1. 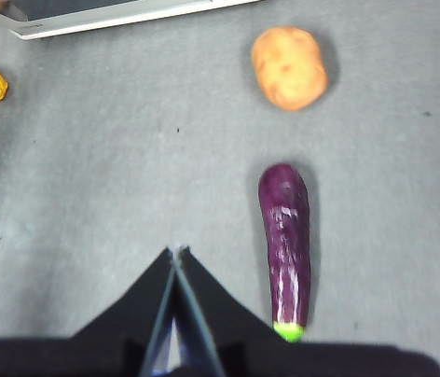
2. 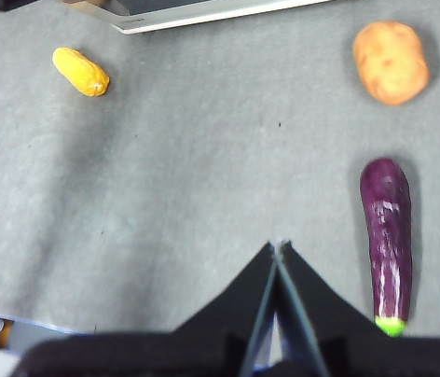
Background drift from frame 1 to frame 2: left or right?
right

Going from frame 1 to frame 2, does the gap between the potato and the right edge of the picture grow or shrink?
shrink

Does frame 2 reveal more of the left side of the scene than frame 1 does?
yes

